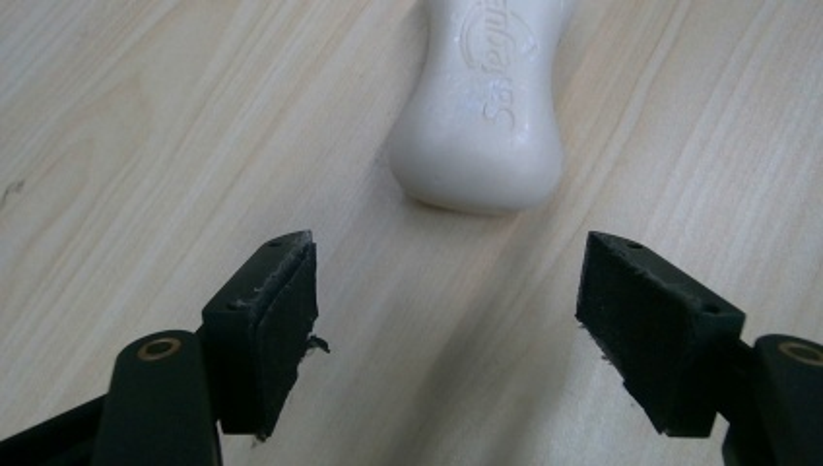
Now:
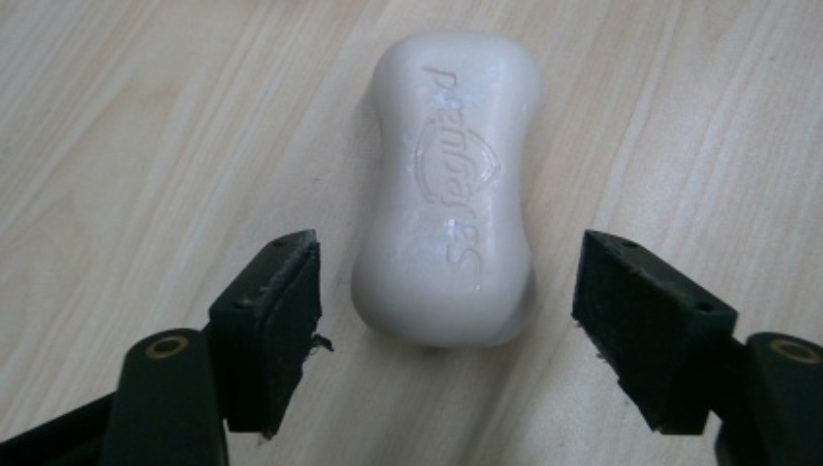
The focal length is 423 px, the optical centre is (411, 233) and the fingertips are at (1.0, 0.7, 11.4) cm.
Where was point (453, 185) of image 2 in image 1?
[493, 56]
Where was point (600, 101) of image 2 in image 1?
[628, 31]
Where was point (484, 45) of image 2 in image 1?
out of view
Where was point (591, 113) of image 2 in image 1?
[618, 42]
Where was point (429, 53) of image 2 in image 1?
out of view
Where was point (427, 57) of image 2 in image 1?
out of view
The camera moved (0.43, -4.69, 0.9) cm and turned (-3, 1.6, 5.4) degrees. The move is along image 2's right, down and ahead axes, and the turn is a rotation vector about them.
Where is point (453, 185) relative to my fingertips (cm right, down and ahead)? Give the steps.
In image 1: (493, 56)
Lens distortion: small
Corrected for the turn = (493, 56) rotated by (3, -1.6, -5.4) degrees = (464, 24)
Shift in y = 24 - 185 = -161 px
Pixels from centre = 24 - 233 = -209 px
Depth = (focal length · move down - pixels from centre · move ahead) / shift = (423 · (-4.69) - (-209) · 0.9) / (-161) = (-1983.87 - (-188.1)) / (-161) = -1795.77 / (-161) = 11.2 cm
Right of the camera = (x - centre x) · depth / focal length = (453 - 411) · 11.2 / 423 = 1.1 cm
Down from the camera = (y - centre y) · depth / focal length = (185 - 233) · 11.2 / 423 = -1.3 cm
From the fingertips = (right, down, depth) - fingertips = (1.1, -1.3, 11.2) - (1.0, 0.7, 11.4) = (0.1, -2.0, -0.2) cm
Would the fingertips close on that exact spot? no
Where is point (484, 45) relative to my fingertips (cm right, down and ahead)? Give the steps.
In image 1: out of view, so can't triangulate
Depth by eye ≈ 11.9 cm
Right of the camera = (x - centre x) · depth / focal length = (484 - 411) · 11.9 / 423 = 2.1 cm
Down from the camera = (y - centre y) · depth / focal length = (45 - 233) · 11.9 / 423 = -5.3 cm
From the fingertips = (right, down, depth) - fingertips = (2.1, -5.3, 11.9) - (1.0, 0.7, 11.4) = (1.1, -6.0, 0.5) cm
Would the fingertips close on that exact spot? no
